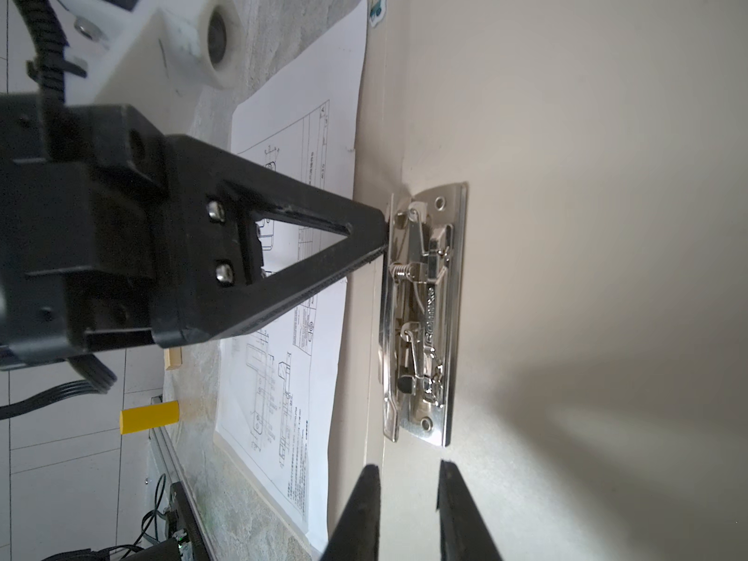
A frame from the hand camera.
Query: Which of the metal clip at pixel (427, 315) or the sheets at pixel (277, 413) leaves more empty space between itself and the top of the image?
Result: the sheets
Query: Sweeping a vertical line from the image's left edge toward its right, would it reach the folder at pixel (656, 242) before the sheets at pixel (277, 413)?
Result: no
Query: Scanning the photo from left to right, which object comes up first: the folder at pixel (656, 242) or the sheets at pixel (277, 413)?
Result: the sheets
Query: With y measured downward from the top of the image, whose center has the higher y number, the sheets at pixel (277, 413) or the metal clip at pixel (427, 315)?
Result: the sheets
